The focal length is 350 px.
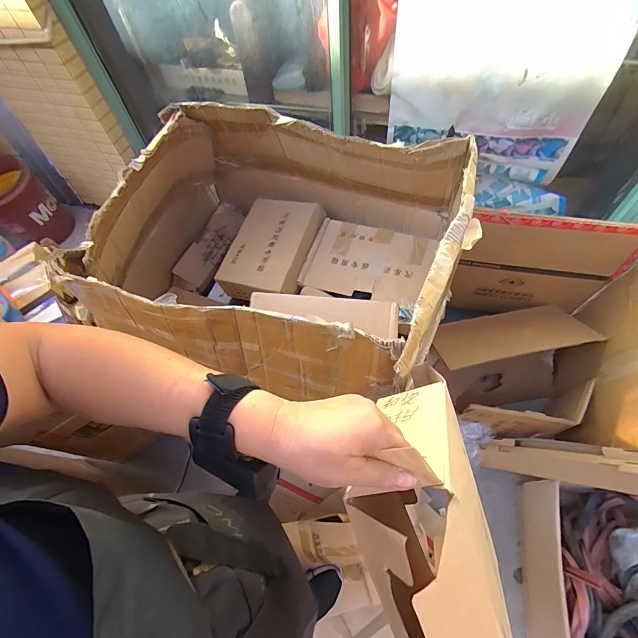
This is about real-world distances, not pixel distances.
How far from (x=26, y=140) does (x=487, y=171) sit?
191.8 cm

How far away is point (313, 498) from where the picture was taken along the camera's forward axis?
3.511 ft

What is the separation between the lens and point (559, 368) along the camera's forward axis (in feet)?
3.958

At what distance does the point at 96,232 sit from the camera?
0.709 m

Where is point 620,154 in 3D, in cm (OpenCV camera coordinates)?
(101.3, -55.2, 119.0)

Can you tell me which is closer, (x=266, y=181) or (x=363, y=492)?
(x=363, y=492)

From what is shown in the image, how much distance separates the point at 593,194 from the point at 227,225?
1325 millimetres

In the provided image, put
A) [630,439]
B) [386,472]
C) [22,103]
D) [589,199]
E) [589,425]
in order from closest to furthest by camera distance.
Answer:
[386,472], [630,439], [589,425], [589,199], [22,103]

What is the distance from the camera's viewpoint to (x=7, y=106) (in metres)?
1.433

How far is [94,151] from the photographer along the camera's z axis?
1559 mm

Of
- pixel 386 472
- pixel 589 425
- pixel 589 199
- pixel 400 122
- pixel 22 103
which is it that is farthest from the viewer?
pixel 22 103

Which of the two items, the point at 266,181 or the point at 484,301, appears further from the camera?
the point at 484,301

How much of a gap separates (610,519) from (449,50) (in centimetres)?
133.6

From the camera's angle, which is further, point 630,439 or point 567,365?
point 567,365

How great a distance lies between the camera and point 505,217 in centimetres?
86.8

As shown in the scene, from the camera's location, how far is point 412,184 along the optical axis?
30.68 inches

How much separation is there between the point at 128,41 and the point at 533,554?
206.4 centimetres

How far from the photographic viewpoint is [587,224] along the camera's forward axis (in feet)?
2.746

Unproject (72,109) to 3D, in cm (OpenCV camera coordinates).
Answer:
(-98.1, -83.1, 141.0)

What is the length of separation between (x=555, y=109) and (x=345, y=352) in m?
1.000

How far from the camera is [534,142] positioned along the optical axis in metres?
1.083

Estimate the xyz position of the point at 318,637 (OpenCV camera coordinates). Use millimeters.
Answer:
(-1, 873, 973)

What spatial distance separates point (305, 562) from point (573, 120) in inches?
57.75
